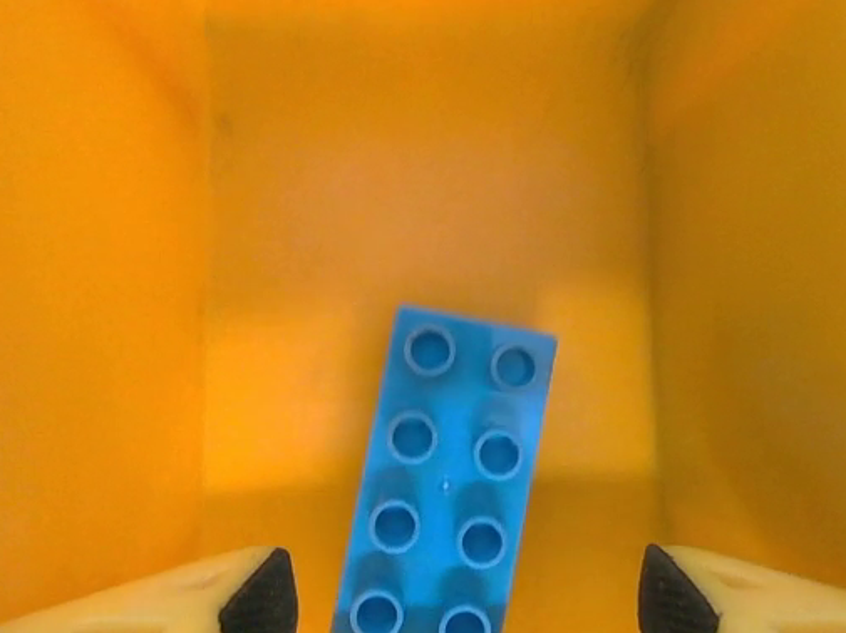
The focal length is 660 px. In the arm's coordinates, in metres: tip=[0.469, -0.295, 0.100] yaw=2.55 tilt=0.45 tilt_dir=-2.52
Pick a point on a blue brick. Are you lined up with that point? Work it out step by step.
Blue brick: at (463, 394)
Going straight down, the gripper lands at: (437, 512)
Gap right in the picture ≈ 0.004 m
Gap up in the picture ≈ 0.023 m
Picture right, in the arm's axes = (cos(yaw), sin(yaw)) = (cos(2.55), sin(2.55)) = (-0.830, 0.558)
Picture up, in the arm's axes = (-sin(yaw), cos(yaw)) = (-0.558, -0.830)
Move = gap right × picture right + gap up × picture up = 0.004 × (-0.830, 0.558) + 0.023 × (-0.558, -0.830) = (-0.016, -0.017) m
Goal = tip + move = (0.469, -0.295) + (-0.016, -0.017) = (0.453, -0.312) m
Distance to move = √((-0.016)² + (-0.017)²) = 0.023 m
Lined up (within 0.02 m)? 0.023 ≥ 0.02, so no
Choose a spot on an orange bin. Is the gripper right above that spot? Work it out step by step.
Orange bin: at (724, 414)
Going straight down, the gripper lands at: (437, 512)
Gap right in the picture ≈ 0.054 m
Gap up in the picture ≈ 0.018 m
Picture right, in the arm's axes = (cos(yaw), sin(yaw)) = (cos(2.55), sin(2.55)) = (-0.830, 0.558)
Picture up, in the arm's axes = (-sin(yaw), cos(yaw)) = (-0.558, -0.830)
Move = gap right × picture right + gap up × picture up = 0.054 × (-0.830, 0.558) + 0.018 × (-0.558, -0.830) = (-0.055, 0.015) m
Goal = tip + move = (0.469, -0.295) + (-0.055, 0.015) = (0.414, -0.280) m
Distance to move = √((-0.055)² + 0.015²) = 0.057 m
Lined up (within 0.02 m)? 0.057 ≥ 0.02, so no
